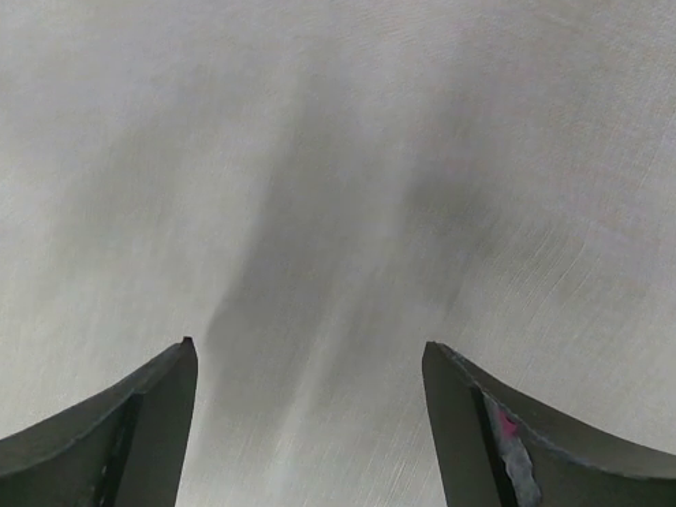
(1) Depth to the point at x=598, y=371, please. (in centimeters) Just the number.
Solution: 17.0
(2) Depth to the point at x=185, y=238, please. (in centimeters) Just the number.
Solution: 15.6
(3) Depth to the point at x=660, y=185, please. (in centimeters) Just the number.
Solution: 15.9
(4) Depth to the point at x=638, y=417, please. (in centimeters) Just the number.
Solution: 17.3
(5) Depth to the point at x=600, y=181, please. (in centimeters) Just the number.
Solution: 15.8
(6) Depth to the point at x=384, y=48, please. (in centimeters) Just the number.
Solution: 14.9
